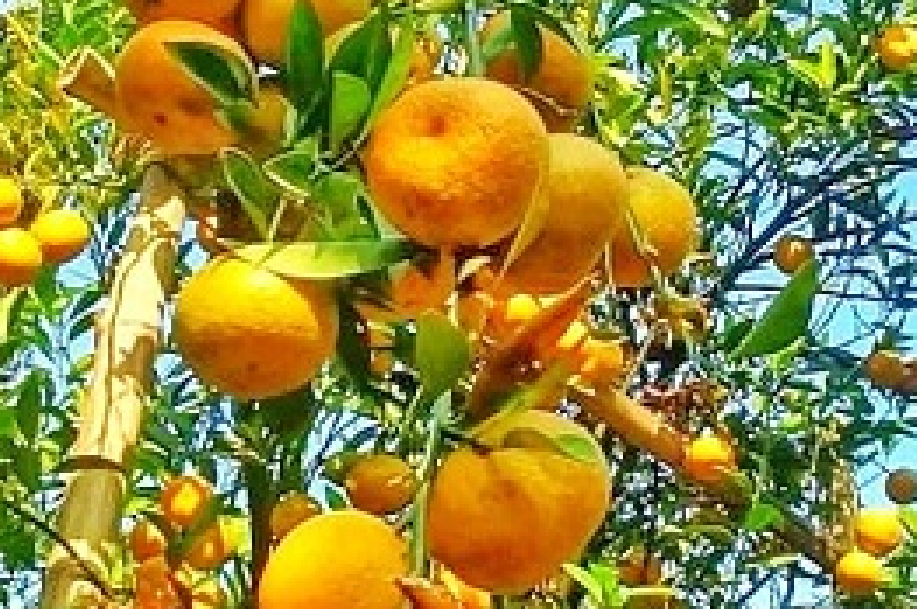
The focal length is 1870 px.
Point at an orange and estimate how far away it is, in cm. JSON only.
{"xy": [516, 502], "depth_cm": 64.0}
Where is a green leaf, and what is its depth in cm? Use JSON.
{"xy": [327, 257], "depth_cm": 61.8}
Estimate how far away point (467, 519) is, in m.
0.646
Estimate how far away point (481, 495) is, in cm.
64.4
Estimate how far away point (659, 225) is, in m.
0.798
